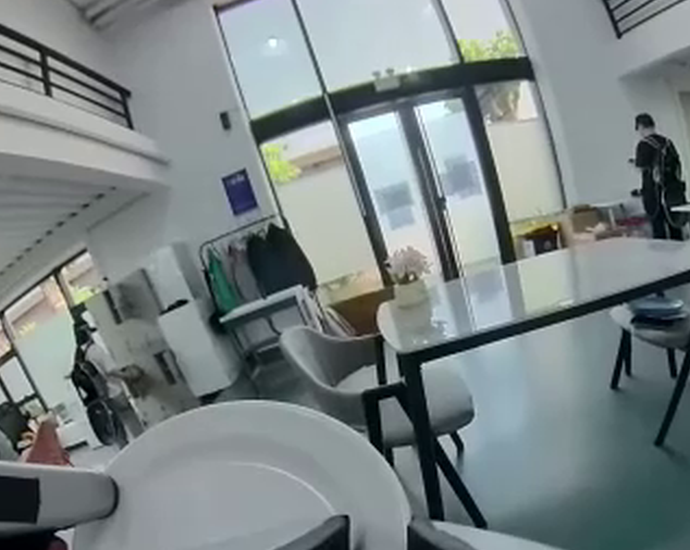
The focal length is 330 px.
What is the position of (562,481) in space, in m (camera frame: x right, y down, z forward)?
(0.762, 0.689, 0.844)

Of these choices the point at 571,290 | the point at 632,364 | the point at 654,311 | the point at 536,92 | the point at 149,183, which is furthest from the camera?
the point at 536,92

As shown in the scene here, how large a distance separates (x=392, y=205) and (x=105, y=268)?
348.2 centimetres

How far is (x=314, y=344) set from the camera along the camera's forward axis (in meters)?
1.118

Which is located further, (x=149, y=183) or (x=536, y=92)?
(x=536, y=92)

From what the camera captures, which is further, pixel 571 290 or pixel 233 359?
pixel 233 359

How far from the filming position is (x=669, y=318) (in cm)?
86.2

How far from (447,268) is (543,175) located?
177.4 cm

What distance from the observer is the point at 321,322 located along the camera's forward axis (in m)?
3.419

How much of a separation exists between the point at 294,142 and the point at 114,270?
2569 millimetres

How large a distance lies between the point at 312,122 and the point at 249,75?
37.92 inches

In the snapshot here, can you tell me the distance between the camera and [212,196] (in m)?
3.582

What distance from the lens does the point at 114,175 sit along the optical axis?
264.8cm

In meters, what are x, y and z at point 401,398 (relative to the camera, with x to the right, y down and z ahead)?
(0.138, 0.304, 0.762)

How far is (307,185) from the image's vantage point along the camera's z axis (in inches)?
153.96

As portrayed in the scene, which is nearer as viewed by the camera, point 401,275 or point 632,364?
point 401,275

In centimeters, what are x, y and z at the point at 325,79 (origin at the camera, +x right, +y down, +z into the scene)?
(-25.4, -226.2, 373.1)

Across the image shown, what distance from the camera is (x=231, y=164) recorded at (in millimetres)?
3565

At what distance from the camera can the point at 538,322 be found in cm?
67.3

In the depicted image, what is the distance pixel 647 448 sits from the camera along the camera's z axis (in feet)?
2.621

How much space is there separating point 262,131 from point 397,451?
144.26 inches

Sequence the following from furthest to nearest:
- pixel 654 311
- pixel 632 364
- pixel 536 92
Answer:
pixel 536 92 → pixel 632 364 → pixel 654 311

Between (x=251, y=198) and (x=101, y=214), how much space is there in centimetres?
184.2
